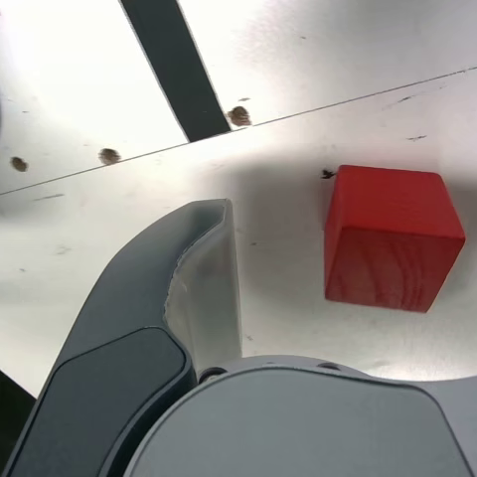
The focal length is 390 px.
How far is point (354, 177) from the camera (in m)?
0.151
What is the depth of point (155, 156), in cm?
17.3
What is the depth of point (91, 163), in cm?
18.2
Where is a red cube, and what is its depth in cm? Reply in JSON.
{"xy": [395, 234], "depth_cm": 12.9}
